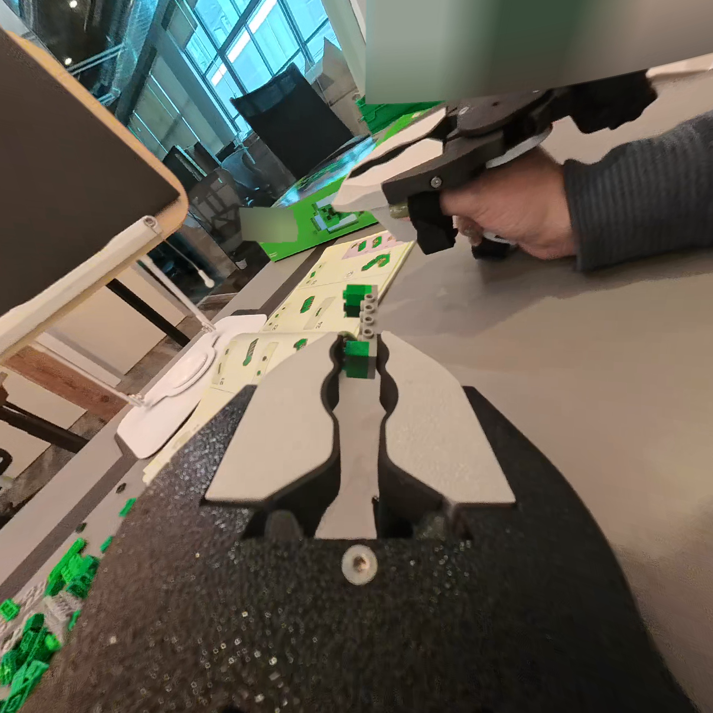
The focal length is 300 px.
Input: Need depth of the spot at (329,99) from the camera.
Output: Around 3.53 meters
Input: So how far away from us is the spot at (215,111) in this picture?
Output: Around 4.78 meters
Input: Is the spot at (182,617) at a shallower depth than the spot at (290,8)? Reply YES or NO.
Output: YES
